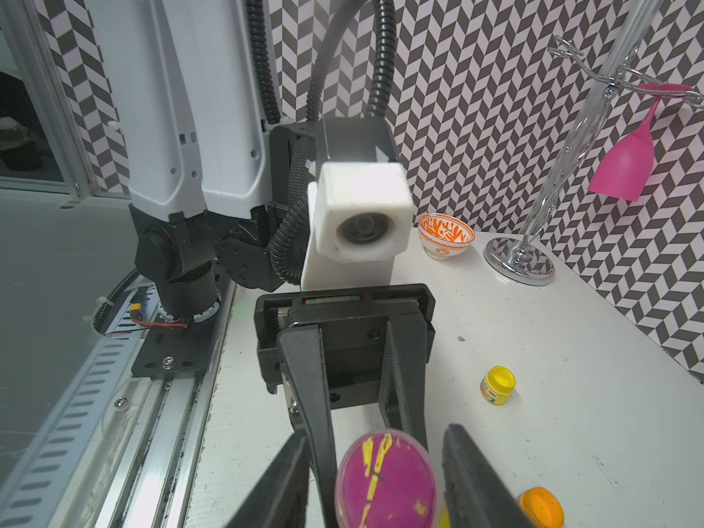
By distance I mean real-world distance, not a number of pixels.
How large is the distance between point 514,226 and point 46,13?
0.964 metres

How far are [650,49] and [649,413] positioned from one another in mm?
607

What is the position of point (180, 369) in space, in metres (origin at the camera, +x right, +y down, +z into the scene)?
(-0.183, 0.106, 0.315)

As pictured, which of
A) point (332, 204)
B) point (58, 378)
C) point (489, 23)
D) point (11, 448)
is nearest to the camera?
point (332, 204)

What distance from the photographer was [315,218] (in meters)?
0.116

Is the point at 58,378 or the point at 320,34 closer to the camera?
the point at 58,378

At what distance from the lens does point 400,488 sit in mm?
90

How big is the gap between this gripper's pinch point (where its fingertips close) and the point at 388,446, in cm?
1.0

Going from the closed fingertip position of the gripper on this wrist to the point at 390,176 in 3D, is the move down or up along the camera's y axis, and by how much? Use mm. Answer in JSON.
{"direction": "up", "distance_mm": 83}

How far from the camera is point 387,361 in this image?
0.517 feet

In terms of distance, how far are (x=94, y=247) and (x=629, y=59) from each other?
1.003 m

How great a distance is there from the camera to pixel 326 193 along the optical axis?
0.331 feet

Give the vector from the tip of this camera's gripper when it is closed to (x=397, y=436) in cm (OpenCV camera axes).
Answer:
(1.2, 0.1, 0.5)

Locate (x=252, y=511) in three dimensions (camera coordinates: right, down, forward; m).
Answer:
(-0.021, 0.048, 0.059)

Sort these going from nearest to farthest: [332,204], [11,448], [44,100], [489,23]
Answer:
[332,204], [11,448], [44,100], [489,23]

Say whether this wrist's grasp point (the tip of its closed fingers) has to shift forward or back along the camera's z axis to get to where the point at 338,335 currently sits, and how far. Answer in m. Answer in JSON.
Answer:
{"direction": "forward", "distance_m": 0.067}

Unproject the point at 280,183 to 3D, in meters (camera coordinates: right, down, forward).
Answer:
(-0.051, -0.054, 0.216)

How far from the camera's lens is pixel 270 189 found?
22.4 centimetres

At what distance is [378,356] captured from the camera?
0.175 metres

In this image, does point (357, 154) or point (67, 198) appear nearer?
point (357, 154)

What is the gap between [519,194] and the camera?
733mm

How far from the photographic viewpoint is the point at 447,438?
8.4 centimetres

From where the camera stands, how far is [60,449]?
0.253 m

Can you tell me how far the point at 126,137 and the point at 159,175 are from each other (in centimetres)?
3.6

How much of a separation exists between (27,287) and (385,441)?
505mm

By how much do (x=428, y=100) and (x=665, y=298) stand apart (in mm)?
543

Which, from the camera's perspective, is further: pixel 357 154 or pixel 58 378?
pixel 58 378
